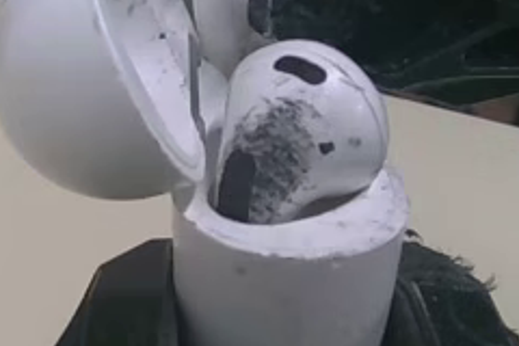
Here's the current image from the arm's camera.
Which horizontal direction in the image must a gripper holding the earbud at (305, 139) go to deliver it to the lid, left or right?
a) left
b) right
a

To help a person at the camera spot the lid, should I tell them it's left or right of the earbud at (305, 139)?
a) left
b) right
a

